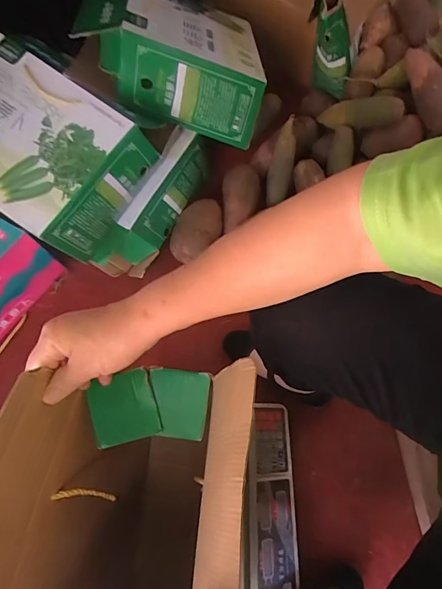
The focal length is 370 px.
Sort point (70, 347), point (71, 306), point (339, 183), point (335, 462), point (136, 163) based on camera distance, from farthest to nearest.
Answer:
point (71, 306) → point (136, 163) → point (335, 462) → point (70, 347) → point (339, 183)

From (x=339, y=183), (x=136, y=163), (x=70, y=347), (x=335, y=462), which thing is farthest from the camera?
(x=136, y=163)

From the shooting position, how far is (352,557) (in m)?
0.58

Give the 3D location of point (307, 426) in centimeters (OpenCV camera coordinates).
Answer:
(17.7, 26.4, 68.2)

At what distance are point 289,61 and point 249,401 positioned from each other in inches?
39.28

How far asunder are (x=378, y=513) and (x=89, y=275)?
2.555 feet

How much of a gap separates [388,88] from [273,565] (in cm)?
99.2

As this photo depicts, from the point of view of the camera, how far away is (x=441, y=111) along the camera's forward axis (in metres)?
0.71

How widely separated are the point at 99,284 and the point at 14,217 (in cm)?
19.9

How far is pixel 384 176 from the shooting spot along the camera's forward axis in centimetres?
22.8

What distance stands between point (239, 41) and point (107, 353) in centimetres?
81.6

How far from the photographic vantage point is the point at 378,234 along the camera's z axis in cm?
24.0

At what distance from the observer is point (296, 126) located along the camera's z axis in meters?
0.93

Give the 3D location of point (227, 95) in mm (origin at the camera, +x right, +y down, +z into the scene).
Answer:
(32, -379, 802)

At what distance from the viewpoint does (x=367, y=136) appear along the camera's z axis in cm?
83.2

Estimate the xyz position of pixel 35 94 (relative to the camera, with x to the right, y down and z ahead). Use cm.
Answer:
(-31.1, -34.6, 81.1)

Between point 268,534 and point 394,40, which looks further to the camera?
point 394,40

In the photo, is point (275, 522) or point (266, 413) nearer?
point (275, 522)

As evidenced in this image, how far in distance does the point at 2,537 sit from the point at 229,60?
82.2 centimetres

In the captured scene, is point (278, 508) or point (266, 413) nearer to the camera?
point (278, 508)

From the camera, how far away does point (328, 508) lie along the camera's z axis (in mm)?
621

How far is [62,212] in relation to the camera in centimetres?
74.0

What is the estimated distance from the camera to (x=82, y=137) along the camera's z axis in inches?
30.11
